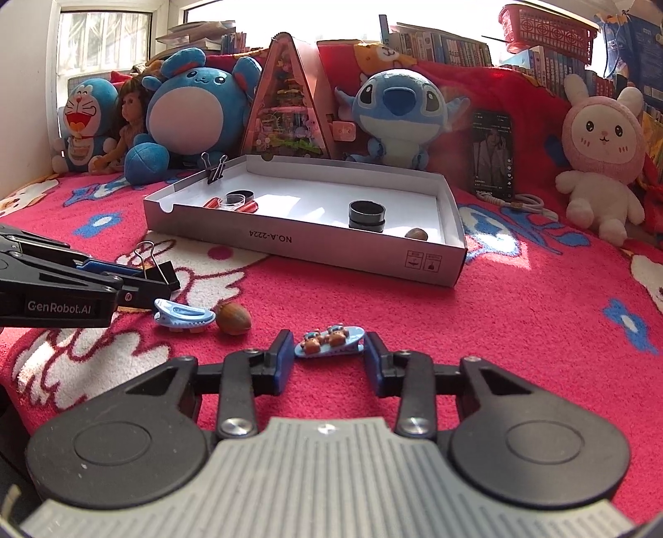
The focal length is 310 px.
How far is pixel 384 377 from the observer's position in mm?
94

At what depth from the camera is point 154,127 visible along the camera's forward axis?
458 millimetres

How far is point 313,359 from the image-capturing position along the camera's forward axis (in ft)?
0.539

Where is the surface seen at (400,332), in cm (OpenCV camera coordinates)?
(4.5, 4.3, 18.4)

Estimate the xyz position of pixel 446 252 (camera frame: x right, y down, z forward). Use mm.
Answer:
(86, -8, 212)

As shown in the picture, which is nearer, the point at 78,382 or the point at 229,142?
the point at 78,382

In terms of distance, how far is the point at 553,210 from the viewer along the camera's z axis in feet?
1.303

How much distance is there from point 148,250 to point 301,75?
34.9 cm

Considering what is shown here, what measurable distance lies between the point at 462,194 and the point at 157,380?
475 mm

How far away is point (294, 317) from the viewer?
0.634ft

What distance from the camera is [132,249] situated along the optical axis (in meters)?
0.253

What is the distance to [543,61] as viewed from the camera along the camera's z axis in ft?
1.251

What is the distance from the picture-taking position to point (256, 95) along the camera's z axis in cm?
45.3

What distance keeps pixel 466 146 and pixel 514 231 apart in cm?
22.1

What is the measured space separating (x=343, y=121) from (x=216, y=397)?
469mm

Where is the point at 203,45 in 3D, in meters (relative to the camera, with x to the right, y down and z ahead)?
(-0.268, -0.473, 0.505)

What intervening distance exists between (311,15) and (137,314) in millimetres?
850

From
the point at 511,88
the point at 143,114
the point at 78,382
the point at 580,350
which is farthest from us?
the point at 143,114

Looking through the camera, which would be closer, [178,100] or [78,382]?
[78,382]

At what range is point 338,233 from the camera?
22.8 cm

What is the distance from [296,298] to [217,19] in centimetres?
99.2

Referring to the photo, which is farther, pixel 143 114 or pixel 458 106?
pixel 143 114

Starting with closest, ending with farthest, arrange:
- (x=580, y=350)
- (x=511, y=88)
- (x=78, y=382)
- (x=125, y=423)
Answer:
1. (x=125, y=423)
2. (x=78, y=382)
3. (x=580, y=350)
4. (x=511, y=88)
